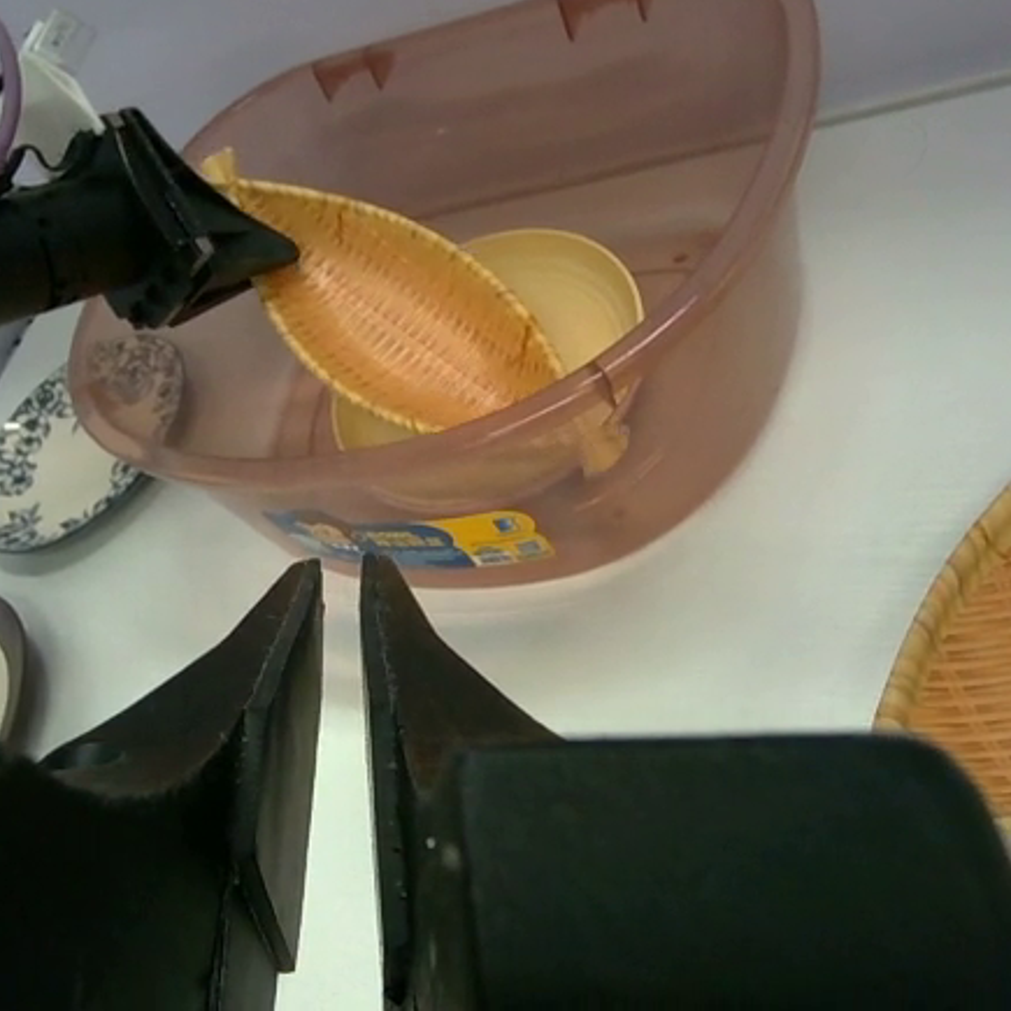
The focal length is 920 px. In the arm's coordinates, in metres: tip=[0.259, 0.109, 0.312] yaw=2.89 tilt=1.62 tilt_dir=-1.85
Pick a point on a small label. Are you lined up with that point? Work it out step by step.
Small label: at (496, 535)
Going straight down, the gripper lands at: (732, 989)
Offset right in the picture ~ -0.044 m
Offset up in the picture ~ 0.178 m
Picture right, in the arm's axes = (cos(yaw), sin(yaw)) = (cos(2.89), sin(2.89)) = (-0.969, 0.249)
Picture up, in the arm's axes = (-sin(yaw), cos(yaw)) = (-0.249, -0.969)
Move = offset right * picture right + offset up * picture up = -0.044 * (-0.969, 0.249) + 0.178 * (-0.249, -0.969) = (-0.002, -0.183) m
Target = tip + move = (0.259, 0.109) + (-0.002, -0.183) = (0.257, -0.074) m
Distance to move = sqrt((-0.002)**2 + (-0.183)**2) = 0.183 m
Lined up (within 0.02 m)? 0.183 >= 0.02, so no
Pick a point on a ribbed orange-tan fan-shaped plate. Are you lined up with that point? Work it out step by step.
Ribbed orange-tan fan-shaped plate: at (386, 312)
Going straight down, the gripper lands at: (732, 989)
Offset right in the picture ~ -0.077 m
Offset up in the picture ~ 0.319 m
Picture right, in the arm's axes = (cos(yaw), sin(yaw)) = (cos(2.89), sin(2.89)) = (-0.969, 0.249)
Picture up, in the arm's axes = (-sin(yaw), cos(yaw)) = (-0.249, -0.969)
Move = offset right * picture right + offset up * picture up = -0.077 * (-0.969, 0.249) + 0.319 * (-0.249, -0.969) = (-0.005, -0.328) m
Target = tip + move = (0.259, 0.109) + (-0.005, -0.328) = (0.254, -0.219) m
Distance to move = sqrt((-0.005)**2 + (-0.328)**2) = 0.328 m
Lined up (within 0.02 m)? 0.328 >= 0.02, so no
